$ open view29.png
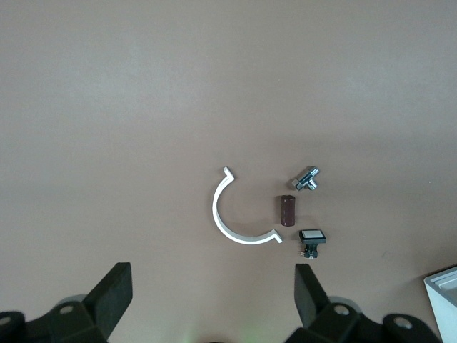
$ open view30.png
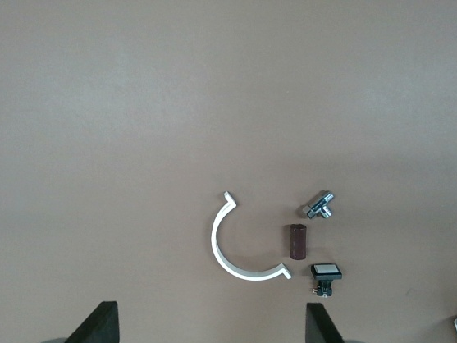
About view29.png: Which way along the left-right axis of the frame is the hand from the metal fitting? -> left
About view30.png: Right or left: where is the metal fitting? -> right
